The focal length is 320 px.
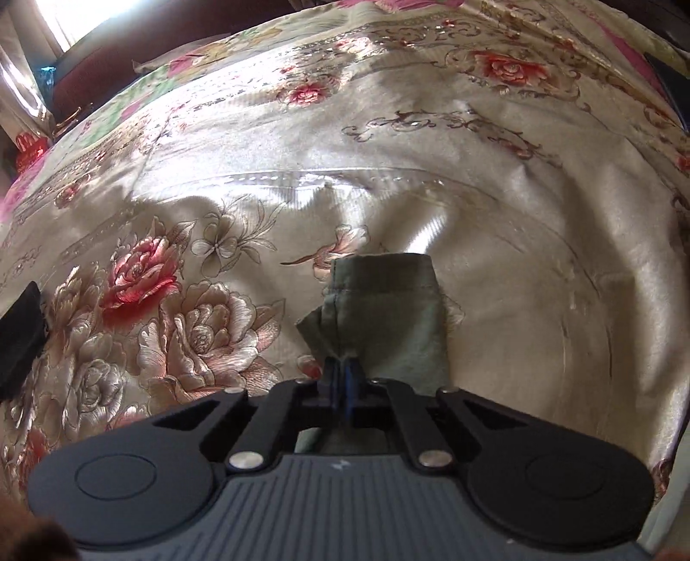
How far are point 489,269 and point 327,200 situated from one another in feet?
0.39

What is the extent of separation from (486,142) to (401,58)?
211mm

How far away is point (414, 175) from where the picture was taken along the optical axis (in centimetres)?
21.7

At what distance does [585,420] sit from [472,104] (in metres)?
0.29

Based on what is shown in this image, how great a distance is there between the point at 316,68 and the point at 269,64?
0.360 ft

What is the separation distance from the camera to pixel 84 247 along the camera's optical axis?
277 mm

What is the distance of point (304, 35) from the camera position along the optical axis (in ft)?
1.52

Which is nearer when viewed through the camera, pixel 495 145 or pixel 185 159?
pixel 495 145

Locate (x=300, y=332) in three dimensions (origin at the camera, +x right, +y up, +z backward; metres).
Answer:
(-0.022, -0.021, -0.168)

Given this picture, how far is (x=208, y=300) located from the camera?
0.649ft

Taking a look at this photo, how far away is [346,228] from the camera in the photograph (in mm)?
202

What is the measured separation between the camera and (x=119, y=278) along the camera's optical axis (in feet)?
0.76

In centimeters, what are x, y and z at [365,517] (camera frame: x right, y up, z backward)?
(0.4, -3.6, -4.2)

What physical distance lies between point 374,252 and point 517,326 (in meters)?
0.09

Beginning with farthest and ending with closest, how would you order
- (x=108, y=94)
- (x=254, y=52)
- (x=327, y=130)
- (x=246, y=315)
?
(x=108, y=94) > (x=254, y=52) > (x=327, y=130) > (x=246, y=315)

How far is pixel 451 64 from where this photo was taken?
309mm

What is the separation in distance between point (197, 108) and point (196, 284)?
1.089 ft

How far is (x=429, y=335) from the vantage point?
0.14 m

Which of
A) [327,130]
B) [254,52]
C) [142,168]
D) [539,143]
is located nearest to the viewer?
[539,143]

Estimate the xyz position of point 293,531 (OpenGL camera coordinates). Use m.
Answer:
(-0.007, -0.037, -0.039)

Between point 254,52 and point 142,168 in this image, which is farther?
point 254,52

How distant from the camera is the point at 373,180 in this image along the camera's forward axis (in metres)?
0.22

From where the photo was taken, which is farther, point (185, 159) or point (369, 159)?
point (185, 159)
